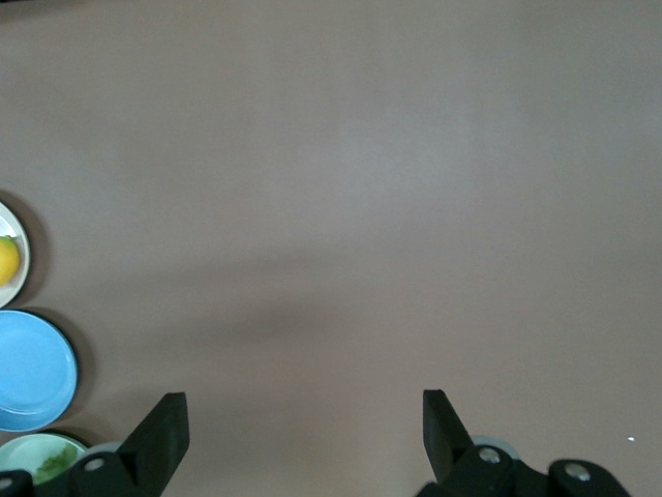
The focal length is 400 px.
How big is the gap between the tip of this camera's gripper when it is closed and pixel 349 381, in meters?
0.51

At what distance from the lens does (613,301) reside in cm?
63.7

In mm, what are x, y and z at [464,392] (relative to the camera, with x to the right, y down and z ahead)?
(215, 234, 653)

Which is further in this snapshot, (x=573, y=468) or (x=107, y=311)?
(x=107, y=311)

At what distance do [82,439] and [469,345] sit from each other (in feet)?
2.17

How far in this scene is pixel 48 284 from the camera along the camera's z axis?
0.64m

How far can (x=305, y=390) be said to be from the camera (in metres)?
0.66

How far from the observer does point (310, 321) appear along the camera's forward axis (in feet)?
2.11

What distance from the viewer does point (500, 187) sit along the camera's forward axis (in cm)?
61.8

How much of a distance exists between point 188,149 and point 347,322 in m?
0.36

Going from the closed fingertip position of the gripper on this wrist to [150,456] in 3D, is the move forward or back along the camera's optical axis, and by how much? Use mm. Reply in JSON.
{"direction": "back", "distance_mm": 45}

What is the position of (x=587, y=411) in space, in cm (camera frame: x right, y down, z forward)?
(42.1, 26.8, 65.9)

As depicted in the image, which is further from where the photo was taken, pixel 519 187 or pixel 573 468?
pixel 519 187

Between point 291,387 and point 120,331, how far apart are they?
292 mm

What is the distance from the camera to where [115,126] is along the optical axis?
1.992 feet

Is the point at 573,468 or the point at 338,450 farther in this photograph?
the point at 338,450

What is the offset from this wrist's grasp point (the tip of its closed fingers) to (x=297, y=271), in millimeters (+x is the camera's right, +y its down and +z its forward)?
(-46, -26, 470)

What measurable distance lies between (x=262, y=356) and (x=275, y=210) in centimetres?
23.7

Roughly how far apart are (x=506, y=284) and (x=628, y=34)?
41.2 centimetres

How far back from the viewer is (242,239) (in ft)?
2.06

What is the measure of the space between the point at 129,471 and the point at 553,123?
2.233 feet

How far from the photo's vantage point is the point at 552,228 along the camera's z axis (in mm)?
624

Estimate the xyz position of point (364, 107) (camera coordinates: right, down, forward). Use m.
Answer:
(0.047, -0.217, 0.606)

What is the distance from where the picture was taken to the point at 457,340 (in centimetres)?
64.6

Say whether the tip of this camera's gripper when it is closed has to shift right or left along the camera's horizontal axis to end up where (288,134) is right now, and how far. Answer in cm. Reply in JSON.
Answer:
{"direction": "left", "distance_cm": 5.9}
